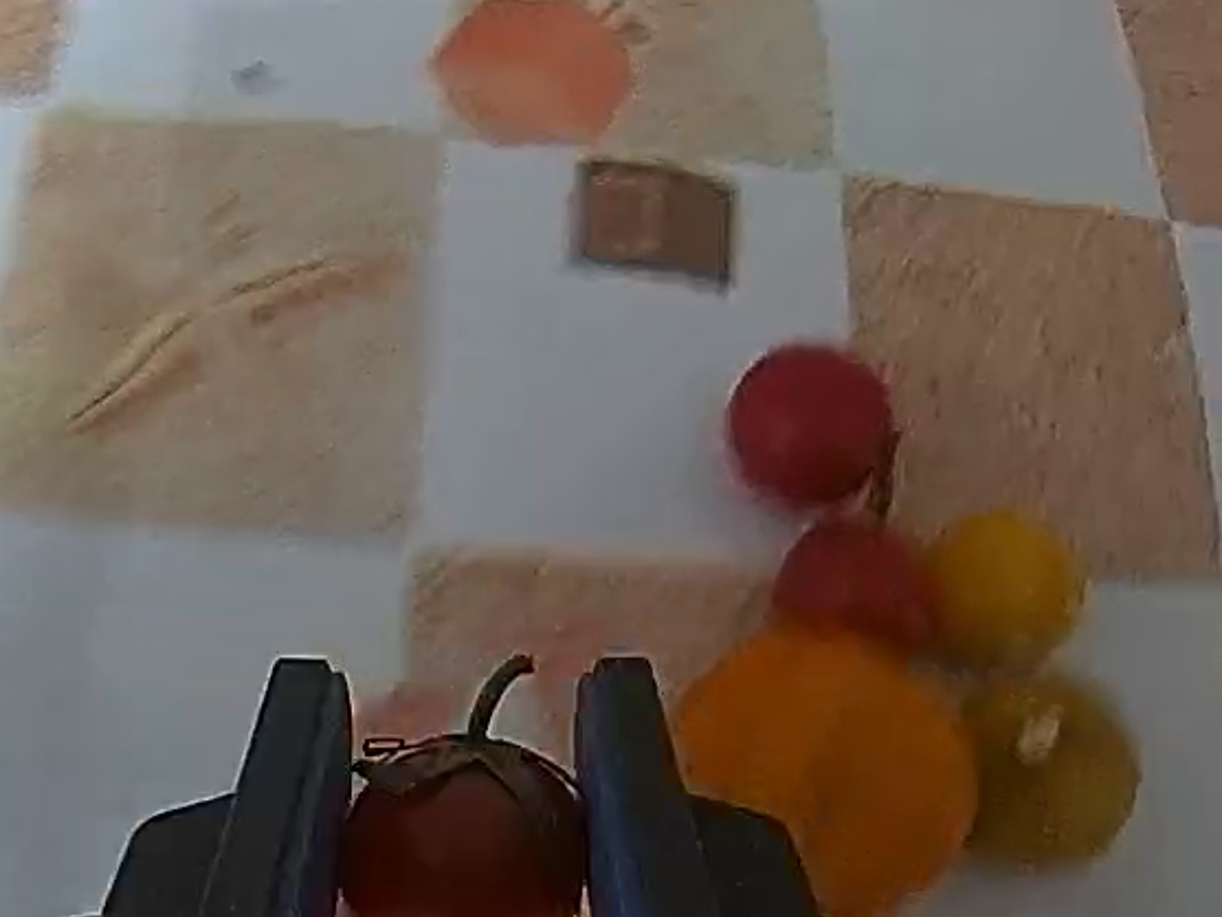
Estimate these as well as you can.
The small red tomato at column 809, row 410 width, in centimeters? 2.2 cm, roughly.
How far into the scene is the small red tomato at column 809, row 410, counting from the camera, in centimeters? The depth is 17.6 cm.
